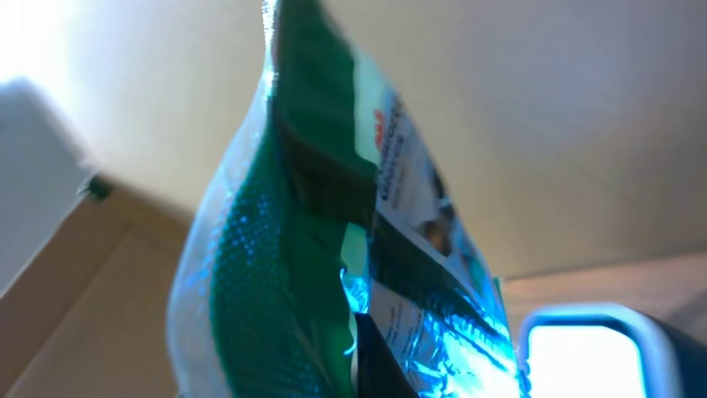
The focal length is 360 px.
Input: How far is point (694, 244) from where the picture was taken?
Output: 10.0 inches
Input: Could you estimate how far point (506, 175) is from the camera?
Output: 11.0 inches
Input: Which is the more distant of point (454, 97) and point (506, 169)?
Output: point (506, 169)
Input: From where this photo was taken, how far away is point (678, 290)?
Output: 10.4 inches
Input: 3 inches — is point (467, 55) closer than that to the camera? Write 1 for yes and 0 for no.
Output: 0
